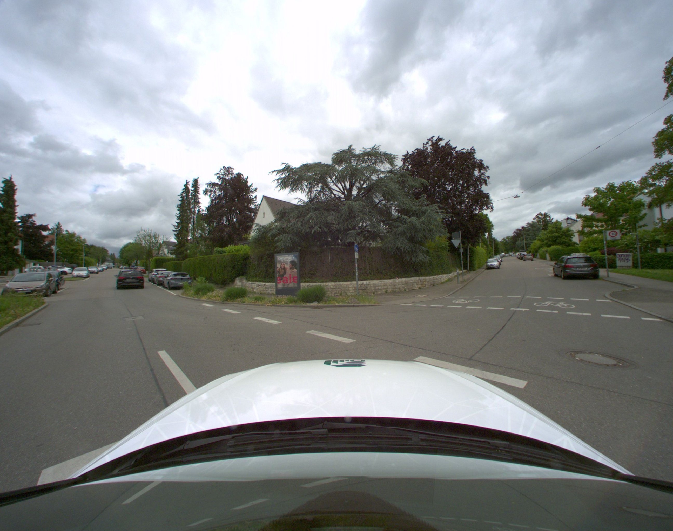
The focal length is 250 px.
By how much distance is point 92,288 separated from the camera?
22.2 metres

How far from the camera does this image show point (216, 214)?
140ft

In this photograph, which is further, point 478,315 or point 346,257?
point 346,257

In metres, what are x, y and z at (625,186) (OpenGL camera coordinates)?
(32.78, 8.89, -29.05)

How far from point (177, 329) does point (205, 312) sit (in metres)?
3.16

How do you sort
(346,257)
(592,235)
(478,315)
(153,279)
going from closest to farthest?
(478,315) → (346,257) → (153,279) → (592,235)

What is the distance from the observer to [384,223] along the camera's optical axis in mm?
21800

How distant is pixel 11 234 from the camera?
31.4 metres

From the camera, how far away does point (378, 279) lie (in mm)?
16556

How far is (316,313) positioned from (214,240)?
3887 centimetres

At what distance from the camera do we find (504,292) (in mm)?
12816

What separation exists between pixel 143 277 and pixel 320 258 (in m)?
15.7

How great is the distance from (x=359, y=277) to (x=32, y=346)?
44.7 ft

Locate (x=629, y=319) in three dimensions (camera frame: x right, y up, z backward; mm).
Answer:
(7159, -1369, -6247)

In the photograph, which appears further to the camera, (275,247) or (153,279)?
(153,279)

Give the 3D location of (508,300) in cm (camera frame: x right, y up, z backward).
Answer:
(668, -145, -1004)

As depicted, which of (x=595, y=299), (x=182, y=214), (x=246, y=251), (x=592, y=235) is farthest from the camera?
(x=182, y=214)

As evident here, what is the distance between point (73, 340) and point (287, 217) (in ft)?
40.1

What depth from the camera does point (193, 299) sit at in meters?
14.5

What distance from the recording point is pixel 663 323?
5741mm

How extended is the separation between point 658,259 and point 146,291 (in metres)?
40.7

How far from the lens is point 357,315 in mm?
8328

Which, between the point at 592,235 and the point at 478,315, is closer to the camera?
the point at 478,315
